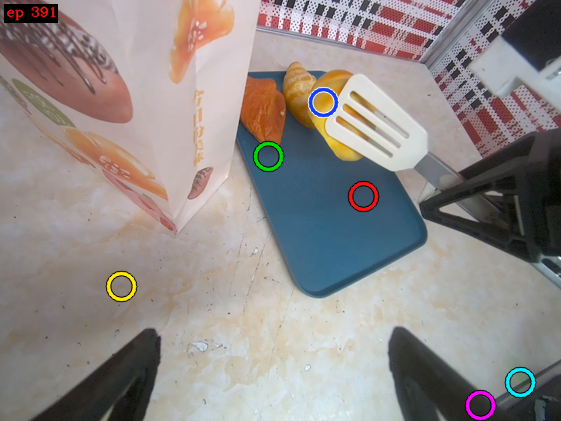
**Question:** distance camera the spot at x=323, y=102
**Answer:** It's roughly 21.0 centimetres from the lens.

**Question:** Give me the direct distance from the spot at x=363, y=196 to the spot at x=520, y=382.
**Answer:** Roughly 34.5 centimetres in a straight line.

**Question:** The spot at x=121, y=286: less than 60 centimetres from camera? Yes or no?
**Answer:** yes

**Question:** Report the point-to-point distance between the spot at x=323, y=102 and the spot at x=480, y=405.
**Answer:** 20.1 centimetres

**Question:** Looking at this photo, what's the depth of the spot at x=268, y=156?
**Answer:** Approximately 37.7 centimetres.

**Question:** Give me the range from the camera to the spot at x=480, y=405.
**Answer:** I'd estimate 6.1 centimetres.

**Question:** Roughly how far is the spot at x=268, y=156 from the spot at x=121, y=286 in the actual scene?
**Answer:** Just about 25.2 centimetres.

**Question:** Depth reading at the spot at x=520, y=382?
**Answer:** 36.8 centimetres from the camera.

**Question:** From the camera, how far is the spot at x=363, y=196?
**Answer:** I'd estimate 40.8 centimetres.

